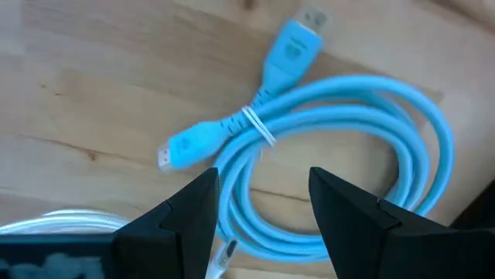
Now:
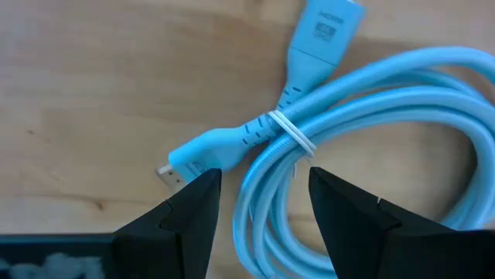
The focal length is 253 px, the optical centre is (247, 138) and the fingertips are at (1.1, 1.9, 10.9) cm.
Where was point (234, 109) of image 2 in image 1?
[218, 96]
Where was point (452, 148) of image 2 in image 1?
[381, 154]
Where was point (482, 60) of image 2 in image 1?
[408, 92]
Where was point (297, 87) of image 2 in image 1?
[267, 90]
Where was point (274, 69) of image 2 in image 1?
[255, 68]
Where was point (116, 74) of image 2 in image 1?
[124, 51]
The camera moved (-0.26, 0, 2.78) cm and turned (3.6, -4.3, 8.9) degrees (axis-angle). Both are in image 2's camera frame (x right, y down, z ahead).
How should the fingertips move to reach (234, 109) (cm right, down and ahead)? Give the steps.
Match in image 1: (218, 96)
Lens distortion: small
With the camera's turn undone = (218, 96) rotated by (-3.6, 4.3, -8.9) degrees = (232, 116)
Parallax in y = 116 − 109 = 7 px, too small to triangulate
Depth ≈ 11.0 cm
Right of the camera = (x − centre x) × depth ÷ focal length = (234 − 247) × 11.0 ÷ 253 = -0.6 cm
Down from the camera = (y − centre y) × depth ÷ focal length = (109 − 138) × 11.0 ÷ 253 = -1.3 cm
From the fingertips = (right, down, depth) − fingertips = (-0.6, -1.3, 11.0) − (1.1, 1.9, 10.9) = (-1.7, -3.2, 0.1) cm
Would the fingertips close on that exact spot? no
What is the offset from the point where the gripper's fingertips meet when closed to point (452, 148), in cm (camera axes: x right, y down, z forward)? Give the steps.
Match in image 1: (381, 154)
Lens distortion: small
With the camera's turn undone = (381, 154) rotated by (-3.6, 4.3, -8.9) degrees = (409, 148)
Parallax in x = 409 − 452 = -43 px
Pixels from centre = 409 − 247 = 162 px
Depth = (focal length × move right − pixels from centre × move ahead) ÷ parallax = (253 × (-0.26) − 162 × 2.78) ÷ (-43) = (-65.78 − 450.36) ÷ (-43) = -516.14 ÷ (-43) = 12.0 cm
Right of the camera ≈ 9.9 cm
Down from the camera ≈ 0.5 cm
From the fingertips = (right, down, depth) − fingertips = (9.9, 0.5, 12.0) − (1.1, 1.9, 10.9) = (8.8, -1.4, 1.1) cm
Would the fingertips close on that exact spot? no
